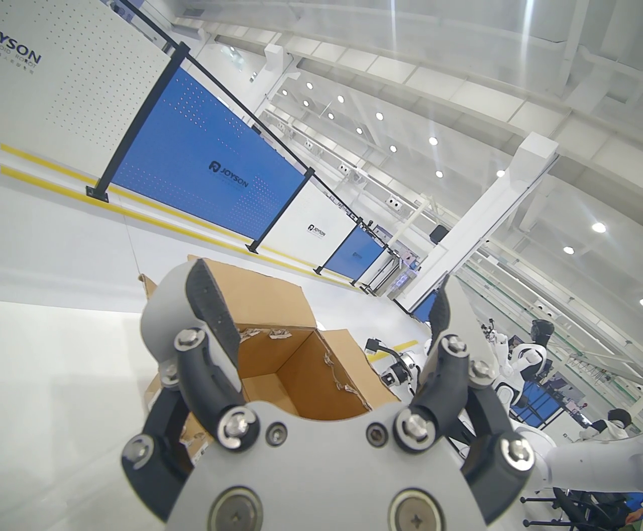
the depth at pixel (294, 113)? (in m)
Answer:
Roughly 9.404 metres from the viewpoint.
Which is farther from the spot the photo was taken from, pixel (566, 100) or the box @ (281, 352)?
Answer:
The farther one is pixel (566, 100).
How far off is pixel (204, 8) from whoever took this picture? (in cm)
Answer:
Maybe 775.2 centimetres.
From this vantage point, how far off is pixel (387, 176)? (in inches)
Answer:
Looks like 351.7 inches.
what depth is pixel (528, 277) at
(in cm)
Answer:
The depth is 763.0 centimetres.
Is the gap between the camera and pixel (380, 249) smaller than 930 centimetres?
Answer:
Yes
